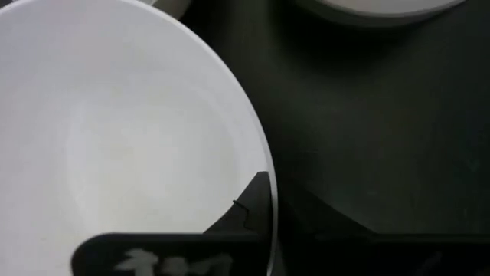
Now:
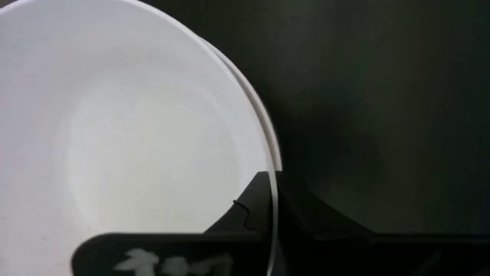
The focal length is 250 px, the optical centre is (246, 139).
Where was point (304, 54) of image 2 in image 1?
out of view
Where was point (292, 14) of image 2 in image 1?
out of view
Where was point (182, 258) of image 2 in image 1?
on the gripper
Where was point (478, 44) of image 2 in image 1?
out of view
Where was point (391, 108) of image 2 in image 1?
out of view
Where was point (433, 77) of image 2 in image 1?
out of view
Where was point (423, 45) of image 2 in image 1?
out of view
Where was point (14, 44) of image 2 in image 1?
out of view
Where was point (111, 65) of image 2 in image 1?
out of view
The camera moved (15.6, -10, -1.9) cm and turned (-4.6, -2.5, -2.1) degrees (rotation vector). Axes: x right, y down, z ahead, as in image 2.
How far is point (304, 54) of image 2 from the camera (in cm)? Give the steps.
Same point in image 1: out of view, so can't triangulate
Estimated depth ≈ 18.3 cm
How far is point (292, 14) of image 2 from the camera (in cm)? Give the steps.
Same point in image 1: out of view, so can't triangulate
Estimated depth ≈ 18.3 cm
